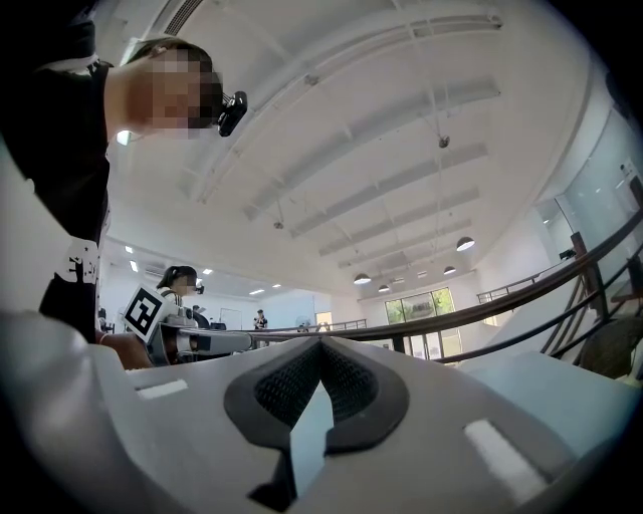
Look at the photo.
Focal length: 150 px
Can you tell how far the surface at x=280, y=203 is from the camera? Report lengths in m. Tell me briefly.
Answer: 3.39 m, roughly.
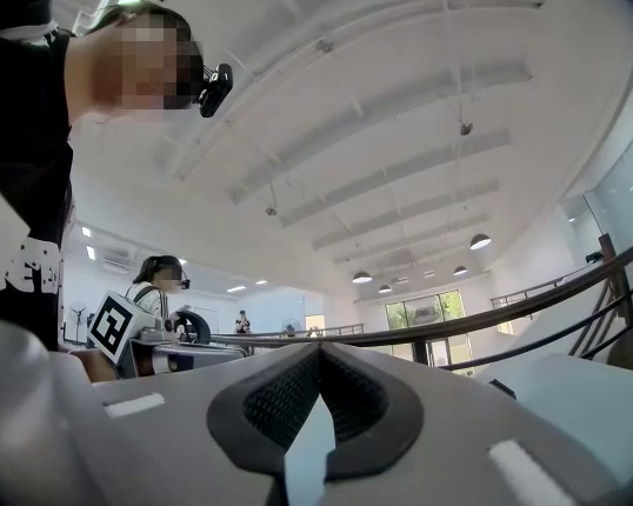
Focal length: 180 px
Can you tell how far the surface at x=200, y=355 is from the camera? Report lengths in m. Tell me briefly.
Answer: 0.16 m, roughly.
